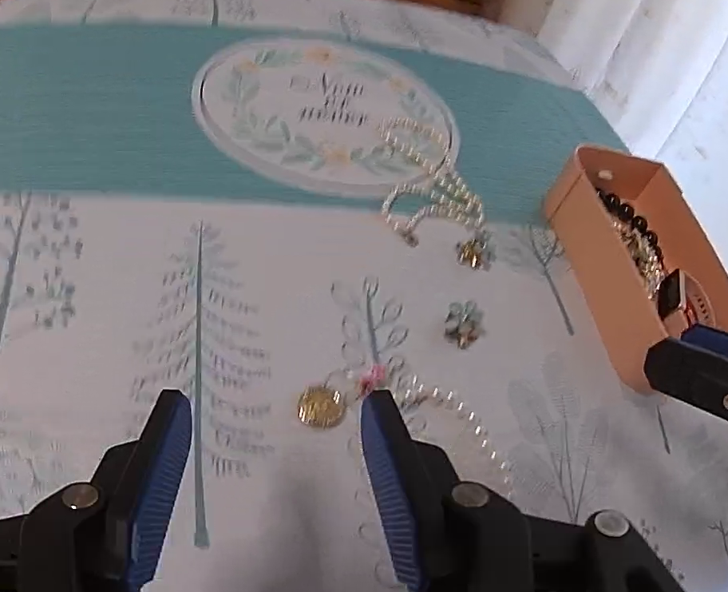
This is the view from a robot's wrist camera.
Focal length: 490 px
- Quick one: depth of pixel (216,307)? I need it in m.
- Roughly 0.230 meters.
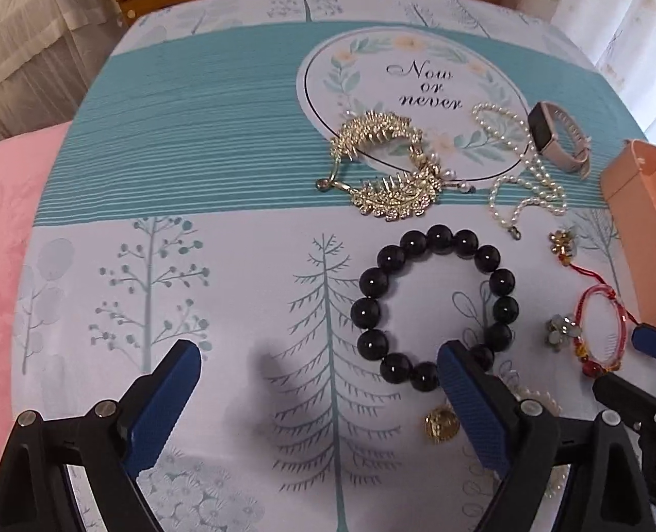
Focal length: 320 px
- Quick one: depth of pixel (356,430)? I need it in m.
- Roughly 0.140 meters.
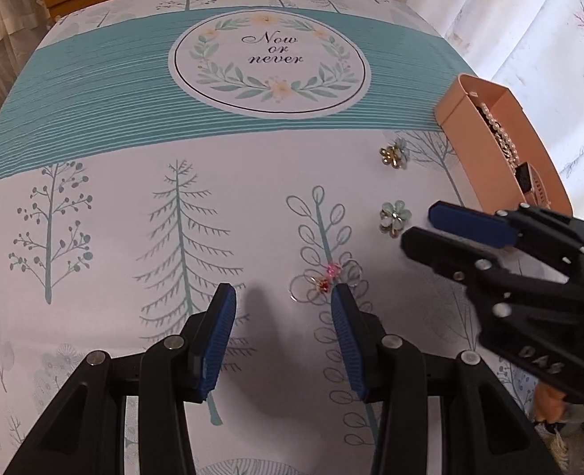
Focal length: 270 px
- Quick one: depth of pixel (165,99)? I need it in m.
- Roughly 0.184 meters.
